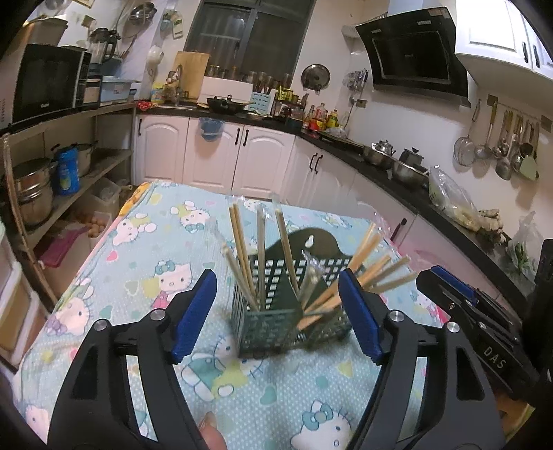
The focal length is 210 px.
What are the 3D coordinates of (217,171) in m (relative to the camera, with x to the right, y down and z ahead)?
(-0.455, -0.384, 1.577)

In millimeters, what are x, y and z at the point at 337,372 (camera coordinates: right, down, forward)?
(87, 217, 239)

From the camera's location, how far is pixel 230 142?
1476 mm

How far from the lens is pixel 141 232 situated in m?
0.386

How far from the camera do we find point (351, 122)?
69.57 inches

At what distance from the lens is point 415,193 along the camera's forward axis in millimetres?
613

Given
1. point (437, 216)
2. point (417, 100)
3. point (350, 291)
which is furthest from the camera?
point (417, 100)

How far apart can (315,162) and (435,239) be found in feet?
2.987

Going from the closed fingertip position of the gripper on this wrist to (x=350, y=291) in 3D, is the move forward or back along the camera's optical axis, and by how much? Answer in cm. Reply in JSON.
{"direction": "back", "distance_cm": 3.0}

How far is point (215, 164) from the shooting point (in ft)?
5.055

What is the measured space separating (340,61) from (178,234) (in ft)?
7.664

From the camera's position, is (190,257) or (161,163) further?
(161,163)

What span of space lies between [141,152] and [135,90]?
0.504 m

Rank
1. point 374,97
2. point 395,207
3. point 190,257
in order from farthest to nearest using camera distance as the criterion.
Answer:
point 374,97 → point 395,207 → point 190,257

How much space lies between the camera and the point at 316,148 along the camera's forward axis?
4.175 ft

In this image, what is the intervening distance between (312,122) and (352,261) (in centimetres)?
178.9

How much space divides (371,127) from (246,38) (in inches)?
59.60

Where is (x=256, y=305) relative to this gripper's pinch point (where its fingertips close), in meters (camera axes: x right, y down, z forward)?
(-0.019, 0.049, 0.068)

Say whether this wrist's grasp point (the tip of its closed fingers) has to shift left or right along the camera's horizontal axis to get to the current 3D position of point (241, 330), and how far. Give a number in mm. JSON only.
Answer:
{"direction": "left", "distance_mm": 37}

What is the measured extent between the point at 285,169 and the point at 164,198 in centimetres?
130.0

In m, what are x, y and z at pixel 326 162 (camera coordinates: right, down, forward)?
(0.288, -0.335, 1.170)

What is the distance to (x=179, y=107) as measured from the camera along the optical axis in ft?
4.260

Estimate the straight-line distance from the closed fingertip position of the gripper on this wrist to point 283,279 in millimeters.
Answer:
138

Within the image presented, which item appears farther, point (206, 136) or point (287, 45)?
point (287, 45)

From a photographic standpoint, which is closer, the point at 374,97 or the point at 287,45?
the point at 374,97

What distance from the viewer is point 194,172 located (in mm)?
1531

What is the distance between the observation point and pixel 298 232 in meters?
0.248
